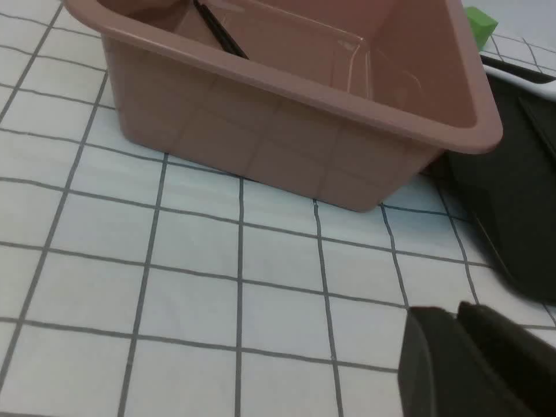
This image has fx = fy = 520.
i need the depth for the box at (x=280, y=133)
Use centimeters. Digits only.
27.7

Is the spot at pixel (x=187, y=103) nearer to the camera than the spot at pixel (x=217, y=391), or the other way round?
spot at pixel (x=217, y=391)

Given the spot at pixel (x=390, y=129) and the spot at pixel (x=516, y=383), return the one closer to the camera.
spot at pixel (x=516, y=383)

